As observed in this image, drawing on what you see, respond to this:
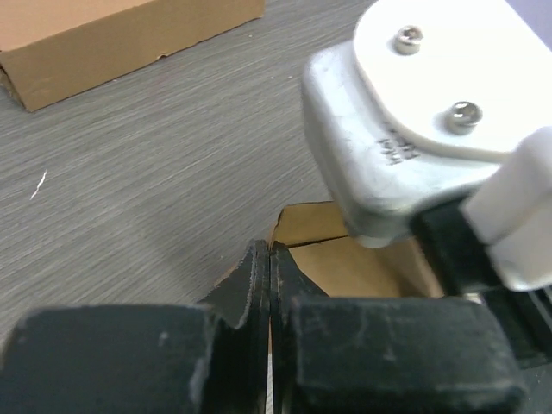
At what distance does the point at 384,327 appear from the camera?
1.30 inches

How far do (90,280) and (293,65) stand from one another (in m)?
0.291

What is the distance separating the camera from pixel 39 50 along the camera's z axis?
23.1cm

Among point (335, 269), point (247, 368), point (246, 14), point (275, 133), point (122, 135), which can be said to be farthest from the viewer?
point (246, 14)

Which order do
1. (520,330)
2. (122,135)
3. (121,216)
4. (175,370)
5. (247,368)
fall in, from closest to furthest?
(175,370), (247,368), (520,330), (121,216), (122,135)

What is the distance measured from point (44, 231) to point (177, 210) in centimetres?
9.4

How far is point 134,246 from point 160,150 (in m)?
0.086

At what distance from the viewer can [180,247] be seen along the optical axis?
0.266 metres

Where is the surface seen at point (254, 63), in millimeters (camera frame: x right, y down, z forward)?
(-24, -154, 357)

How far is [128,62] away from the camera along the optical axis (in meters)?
0.296

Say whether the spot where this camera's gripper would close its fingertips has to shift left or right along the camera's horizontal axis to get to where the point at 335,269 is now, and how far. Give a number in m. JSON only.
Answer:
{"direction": "right", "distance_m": 0.035}

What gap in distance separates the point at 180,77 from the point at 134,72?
41 mm

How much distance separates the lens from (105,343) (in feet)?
0.104

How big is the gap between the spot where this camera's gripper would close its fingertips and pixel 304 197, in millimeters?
173

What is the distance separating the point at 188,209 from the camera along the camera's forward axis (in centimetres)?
27.9

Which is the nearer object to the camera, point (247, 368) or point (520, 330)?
point (247, 368)

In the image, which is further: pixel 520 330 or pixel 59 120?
pixel 59 120

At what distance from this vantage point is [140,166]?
0.279m

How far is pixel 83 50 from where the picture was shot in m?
0.255

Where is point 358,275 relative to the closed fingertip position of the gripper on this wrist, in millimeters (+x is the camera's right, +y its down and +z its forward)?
(48, 18, 36)

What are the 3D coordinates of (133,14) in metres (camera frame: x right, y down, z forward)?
(-0.112, -0.152, 0.262)

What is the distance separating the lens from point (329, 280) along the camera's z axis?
0.179 m

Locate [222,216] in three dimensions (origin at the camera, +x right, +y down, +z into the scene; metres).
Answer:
(-0.045, 0.007, 0.286)

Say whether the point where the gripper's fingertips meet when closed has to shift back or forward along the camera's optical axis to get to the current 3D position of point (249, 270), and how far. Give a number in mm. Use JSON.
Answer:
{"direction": "back", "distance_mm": 43}

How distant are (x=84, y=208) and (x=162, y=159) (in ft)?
0.234

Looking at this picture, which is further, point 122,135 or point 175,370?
point 122,135

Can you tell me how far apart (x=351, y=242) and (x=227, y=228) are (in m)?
0.125
